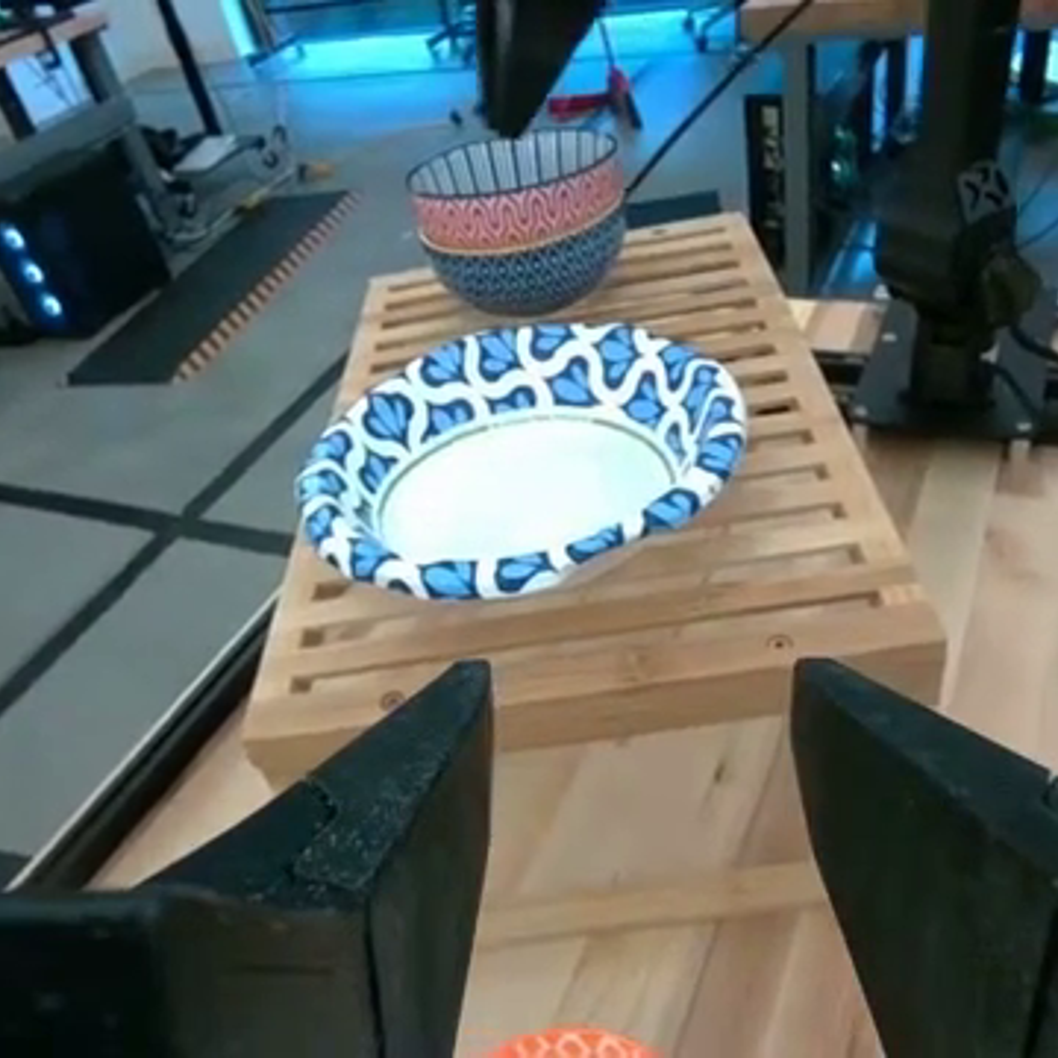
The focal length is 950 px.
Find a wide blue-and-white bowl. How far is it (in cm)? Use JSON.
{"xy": [562, 392], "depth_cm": 45.5}
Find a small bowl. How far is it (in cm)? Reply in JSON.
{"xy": [530, 280], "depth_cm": 52.0}
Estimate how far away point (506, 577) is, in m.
0.327
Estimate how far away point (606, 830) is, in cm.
49.5
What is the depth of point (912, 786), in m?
0.076
